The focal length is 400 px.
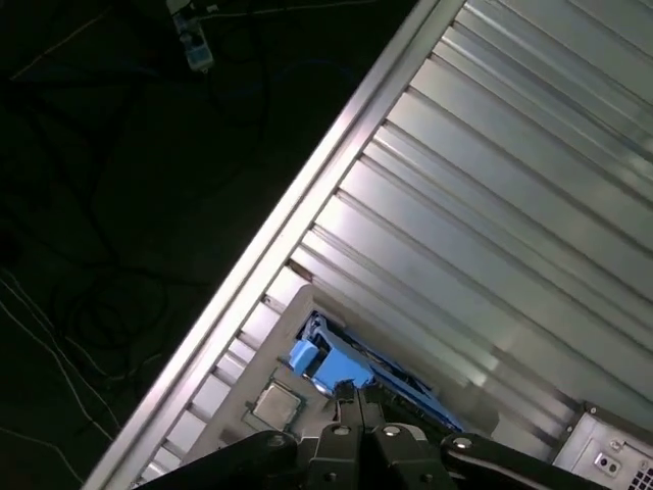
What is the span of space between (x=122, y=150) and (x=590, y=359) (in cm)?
124.5

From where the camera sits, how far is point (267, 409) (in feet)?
1.136

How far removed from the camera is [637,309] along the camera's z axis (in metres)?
0.378

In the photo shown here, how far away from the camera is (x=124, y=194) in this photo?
119.0 centimetres

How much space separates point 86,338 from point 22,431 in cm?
33.2

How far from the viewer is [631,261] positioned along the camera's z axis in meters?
0.379

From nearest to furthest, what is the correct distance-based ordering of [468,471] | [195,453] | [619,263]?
[468,471], [195,453], [619,263]

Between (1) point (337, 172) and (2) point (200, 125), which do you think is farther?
(2) point (200, 125)

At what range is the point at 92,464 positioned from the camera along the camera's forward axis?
117.9 centimetres

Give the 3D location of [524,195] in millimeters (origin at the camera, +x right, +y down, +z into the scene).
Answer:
(188, -52, 379)

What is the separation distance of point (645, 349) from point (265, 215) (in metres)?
0.976

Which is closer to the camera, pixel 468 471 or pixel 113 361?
pixel 468 471

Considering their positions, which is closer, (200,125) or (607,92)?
(607,92)

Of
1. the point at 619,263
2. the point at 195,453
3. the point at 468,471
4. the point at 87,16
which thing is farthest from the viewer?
the point at 87,16

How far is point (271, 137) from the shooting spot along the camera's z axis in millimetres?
1213

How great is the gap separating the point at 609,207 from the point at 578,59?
146 millimetres

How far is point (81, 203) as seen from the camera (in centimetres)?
118.5

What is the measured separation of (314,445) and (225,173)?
3.824 feet

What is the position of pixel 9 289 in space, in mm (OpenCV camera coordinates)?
(-939, 117, 1183)

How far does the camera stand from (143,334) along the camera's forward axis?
3.891 feet

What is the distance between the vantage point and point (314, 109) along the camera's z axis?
122.2cm

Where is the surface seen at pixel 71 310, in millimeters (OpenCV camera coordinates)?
(-754, 180, 1184)

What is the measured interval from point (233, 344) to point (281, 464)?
10.87 inches
